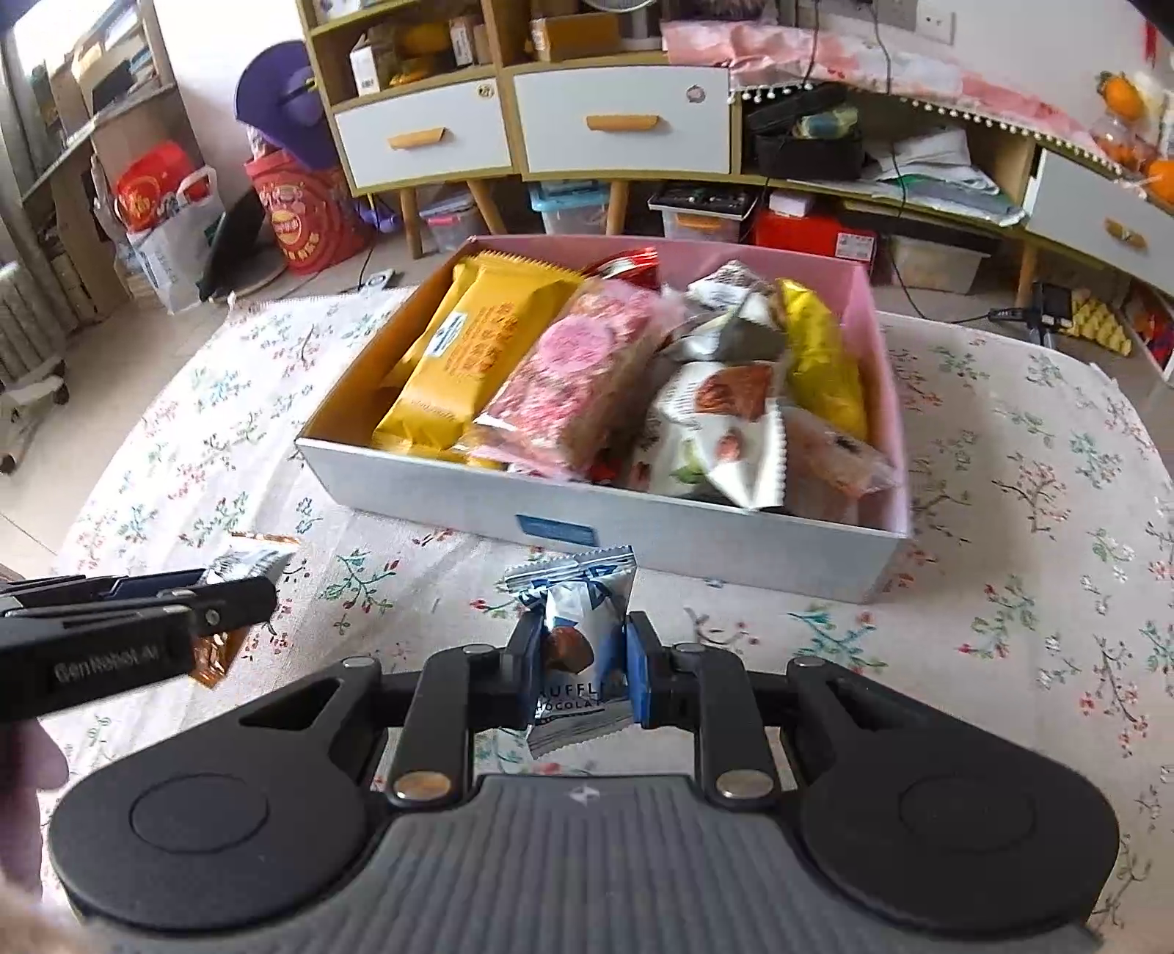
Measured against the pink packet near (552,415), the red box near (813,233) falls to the right in the image.
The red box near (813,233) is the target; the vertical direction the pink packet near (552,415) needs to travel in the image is up.
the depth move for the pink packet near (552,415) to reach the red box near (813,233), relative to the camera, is farther
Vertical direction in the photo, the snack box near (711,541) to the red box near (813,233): up.
